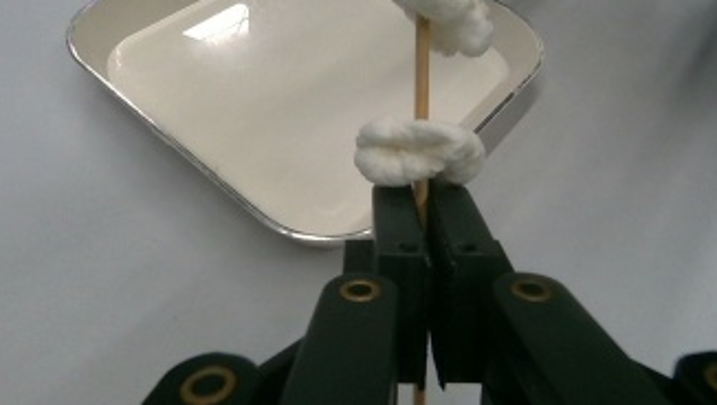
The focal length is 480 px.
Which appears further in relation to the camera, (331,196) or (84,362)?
(331,196)

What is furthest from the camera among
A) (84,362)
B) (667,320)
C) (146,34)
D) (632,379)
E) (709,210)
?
(146,34)

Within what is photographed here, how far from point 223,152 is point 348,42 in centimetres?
8.0

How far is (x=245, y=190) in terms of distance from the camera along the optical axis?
0.544 ft

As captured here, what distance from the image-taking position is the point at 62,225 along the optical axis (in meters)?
0.154

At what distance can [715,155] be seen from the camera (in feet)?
0.654

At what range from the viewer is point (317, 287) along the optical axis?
15.1 centimetres

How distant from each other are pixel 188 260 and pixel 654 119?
0.660 feet

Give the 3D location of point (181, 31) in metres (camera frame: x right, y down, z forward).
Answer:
(-0.077, -0.074, 0.206)

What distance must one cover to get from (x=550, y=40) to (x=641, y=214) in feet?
0.333

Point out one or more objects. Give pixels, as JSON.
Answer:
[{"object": "thin wooden skewer", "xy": [423, 86]}]

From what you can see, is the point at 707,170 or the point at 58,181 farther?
the point at 707,170

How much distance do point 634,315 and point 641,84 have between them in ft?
0.396

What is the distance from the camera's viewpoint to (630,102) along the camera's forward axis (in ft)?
0.699

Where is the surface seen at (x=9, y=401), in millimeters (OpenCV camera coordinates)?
(-91, 52, 126)

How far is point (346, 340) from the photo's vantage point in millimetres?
61

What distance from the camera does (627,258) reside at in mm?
168

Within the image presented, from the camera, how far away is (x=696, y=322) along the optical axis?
0.156 metres
